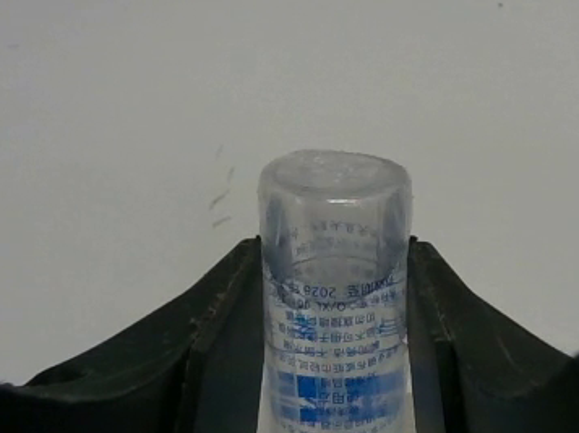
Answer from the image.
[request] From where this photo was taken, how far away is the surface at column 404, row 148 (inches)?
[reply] Roughly 16.1in.
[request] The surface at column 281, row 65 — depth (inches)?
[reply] Roughly 18.7in.
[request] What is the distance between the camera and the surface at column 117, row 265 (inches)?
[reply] Roughly 16.2in.
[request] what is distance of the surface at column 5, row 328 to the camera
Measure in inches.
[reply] Roughly 15.9in.
